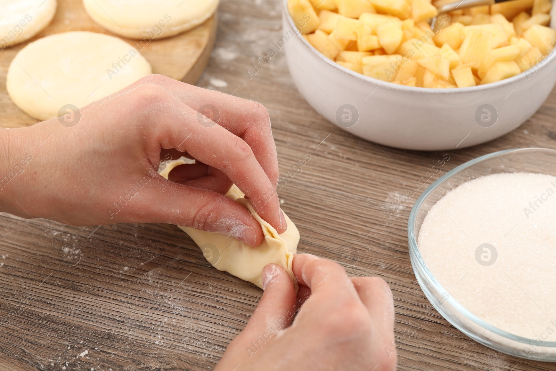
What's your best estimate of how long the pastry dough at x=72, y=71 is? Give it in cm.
9.2
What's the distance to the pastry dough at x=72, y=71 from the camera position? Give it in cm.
43.4
